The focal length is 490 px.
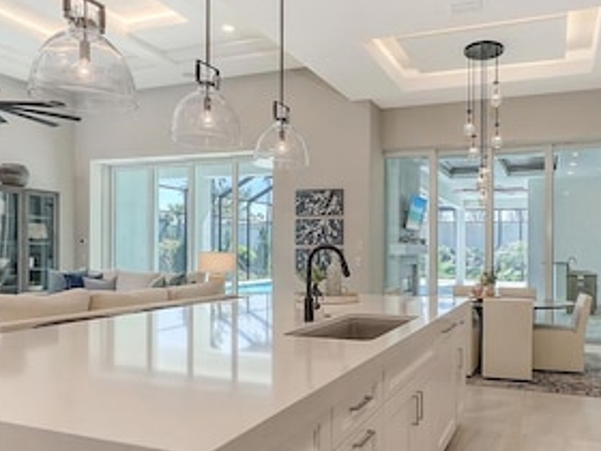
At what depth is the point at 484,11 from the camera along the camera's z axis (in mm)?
3929

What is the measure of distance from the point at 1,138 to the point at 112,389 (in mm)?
7257

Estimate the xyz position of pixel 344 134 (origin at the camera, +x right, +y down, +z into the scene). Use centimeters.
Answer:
(66, -118, 663)

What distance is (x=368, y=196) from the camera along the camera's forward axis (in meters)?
6.44

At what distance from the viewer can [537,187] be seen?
20.6 feet

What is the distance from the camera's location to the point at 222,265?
6.49 metres

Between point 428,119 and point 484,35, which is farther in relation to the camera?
point 428,119

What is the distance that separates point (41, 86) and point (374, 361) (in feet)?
5.64

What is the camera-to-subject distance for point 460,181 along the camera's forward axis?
22.9ft

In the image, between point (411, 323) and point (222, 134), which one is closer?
point (411, 323)

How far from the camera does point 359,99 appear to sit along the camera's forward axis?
6463 mm

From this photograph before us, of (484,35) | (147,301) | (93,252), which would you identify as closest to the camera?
(147,301)

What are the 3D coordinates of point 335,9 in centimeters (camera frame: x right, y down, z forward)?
(34, -171, 410)

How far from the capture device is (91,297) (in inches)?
136

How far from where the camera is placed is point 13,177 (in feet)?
23.4

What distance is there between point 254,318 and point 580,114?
542 cm

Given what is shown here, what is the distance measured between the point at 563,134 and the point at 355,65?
2.86m

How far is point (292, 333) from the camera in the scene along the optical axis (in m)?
1.92

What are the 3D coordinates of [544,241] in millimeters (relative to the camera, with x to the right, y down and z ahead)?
(3288, 218, 6136)

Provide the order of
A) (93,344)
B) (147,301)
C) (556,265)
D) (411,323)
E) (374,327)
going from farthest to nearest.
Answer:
(556,265)
(147,301)
(374,327)
(411,323)
(93,344)

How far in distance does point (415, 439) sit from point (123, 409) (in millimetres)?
1450

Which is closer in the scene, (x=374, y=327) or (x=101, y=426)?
(x=101, y=426)

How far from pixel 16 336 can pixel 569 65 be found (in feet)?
18.8
